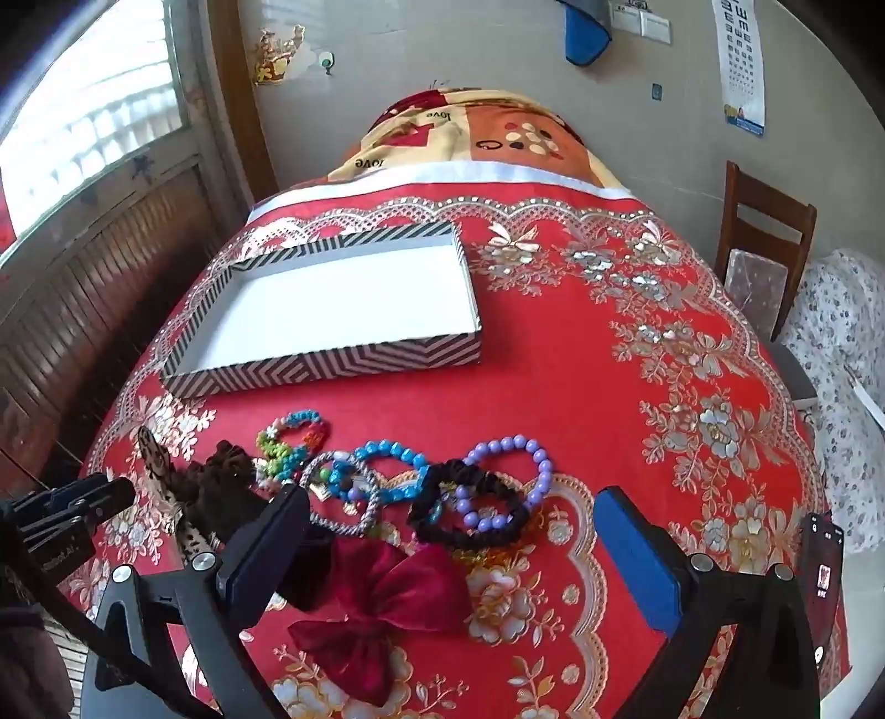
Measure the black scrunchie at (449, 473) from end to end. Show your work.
True span ≈ 6.5 cm
Edges: (419, 492), (522, 531)
Span in the image = √((522 − 419)² + (531 − 492)²) = 110 px
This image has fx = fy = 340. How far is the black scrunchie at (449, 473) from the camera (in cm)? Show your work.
Depth = focal length × true span / span in the image = 340 × 6.5 / 110 = 20.1 cm
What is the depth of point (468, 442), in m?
0.24
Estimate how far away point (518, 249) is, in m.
0.41
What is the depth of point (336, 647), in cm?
14.1
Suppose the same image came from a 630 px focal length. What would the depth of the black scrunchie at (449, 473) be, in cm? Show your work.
Depth = focal length × true span / span in the image = 630 × 6.5 / 110 = 37.2 cm
